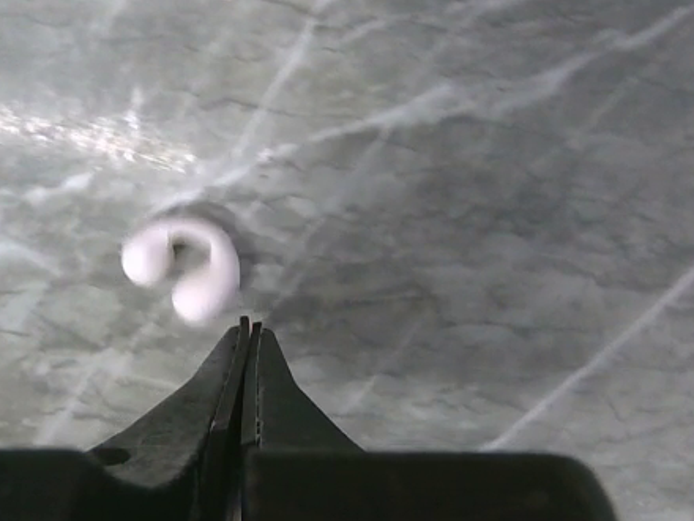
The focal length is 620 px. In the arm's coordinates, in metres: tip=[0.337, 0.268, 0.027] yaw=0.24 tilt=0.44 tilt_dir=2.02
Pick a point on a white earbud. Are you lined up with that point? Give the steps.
White earbud: pixel (205, 291)
Where the gripper would land: (256, 316)
Gap right in the image ≈ -0.012 m
Gap up in the image ≈ 0.008 m
Image right, in the arm's axes = (cos(yaw), sin(yaw)) = (cos(0.24), sin(0.24)) = (0.971, 0.238)
Image up, in the arm's axes = (-sin(yaw), cos(yaw)) = (-0.238, 0.971)
Move = gap right × image right + gap up × image up = -0.012 × (0.971, 0.238) + 0.008 × (-0.238, 0.971) = (-0.014, 0.005) m
Target = tip + move = (0.337, 0.268) + (-0.014, 0.005) = (0.323, 0.273) m
Distance to move = √((-0.014)² + 0.005²) = 0.015 m
Lined up (within 0.02 m)? 0.015 < 0.02, so yes
